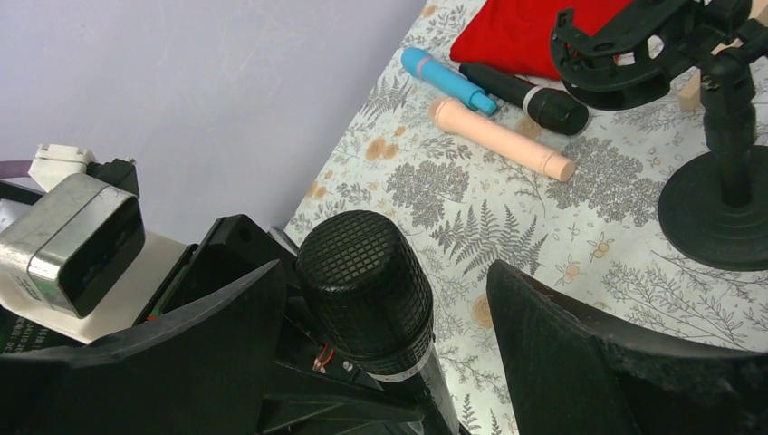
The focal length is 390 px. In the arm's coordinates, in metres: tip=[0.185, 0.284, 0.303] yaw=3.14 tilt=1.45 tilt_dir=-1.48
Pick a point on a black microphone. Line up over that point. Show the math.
Black microphone: pixel (366, 289)
Going straight down, the gripper lands at: (385, 270)
Gap right in the image ~ 0.013 m (measured in the arm's xy plane; from this camera angle, the point appears left of the landing spot)
Gap up in the image ~ -0.018 m
Image right, in the arm's axes = (cos(yaw), sin(yaw)) = (cos(3.14), sin(3.14)) = (-1.000, 0.002)
Image up, in the arm's axes = (-sin(yaw), cos(yaw)) = (-0.002, -1.000)
Move = gap right * image right + gap up * image up = 0.013 * (-1.000, 0.002) + (-0.018) * (-0.002, -1.000) = (-0.013, 0.018) m
Target = tip + move = (0.185, 0.284) + (-0.013, 0.018) = (0.172, 0.302) m
Length of the move = sqrt((-0.013)**2 + 0.018**2) = 0.022 m
Already lined up (within 0.02 m)? 0.022 >= 0.02, so no
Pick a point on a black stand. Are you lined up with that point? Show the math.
Black stand: pixel (713, 201)
Going straight down, the gripper lands at: (385, 270)
Gap right in the image ~ 0.124 m
Gap up in the image ~ 0.119 m
Image right, in the arm's axes = (cos(yaw), sin(yaw)) = (cos(3.14), sin(3.14)) = (-1.000, 0.002)
Image up, in the arm's axes = (-sin(yaw), cos(yaw)) = (-0.002, -1.000)
Move = gap right * image right + gap up * image up = 0.124 * (-1.000, 0.002) + 0.119 * (-0.002, -1.000) = (-0.124, -0.119) m
Target = tip + move = (0.185, 0.284) + (-0.124, -0.119) = (0.061, 0.165) m
Length of the move = sqrt((-0.124)**2 + (-0.119)**2) = 0.172 m
Lined up (within 0.02 m)? 0.172 >= 0.02, so no
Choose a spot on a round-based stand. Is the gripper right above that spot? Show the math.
Round-based stand: pixel (715, 231)
Going straight down, the gripper lands at: (385, 270)
Gap right in the image ~ 0.116 m
Gap up in the image ~ 0.094 m
Image right, in the arm's axes = (cos(yaw), sin(yaw)) = (cos(3.14), sin(3.14)) = (-1.000, 0.002)
Image up, in the arm's axes = (-sin(yaw), cos(yaw)) = (-0.002, -1.000)
Move = gap right * image right + gap up * image up = 0.116 * (-1.000, 0.002) + 0.094 * (-0.002, -1.000) = (-0.116, -0.094) m
Target = tip + move = (0.185, 0.284) + (-0.116, -0.094) = (0.069, 0.190) m
Length of the move = sqrt((-0.116)**2 + (-0.094)**2) = 0.149 m
Lined up (within 0.02 m)? 0.149 >= 0.02, so no
